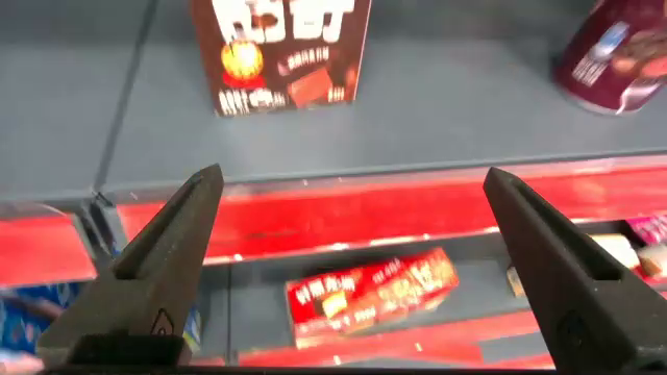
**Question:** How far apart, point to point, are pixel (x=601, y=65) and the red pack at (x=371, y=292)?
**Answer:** roughly 36.5 centimetres

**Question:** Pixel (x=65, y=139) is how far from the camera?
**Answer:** roughly 20.0 centimetres

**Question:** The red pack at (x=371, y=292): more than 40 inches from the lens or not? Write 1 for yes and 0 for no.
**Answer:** 0

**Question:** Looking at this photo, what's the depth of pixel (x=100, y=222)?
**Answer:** roughly 18.7 centimetres

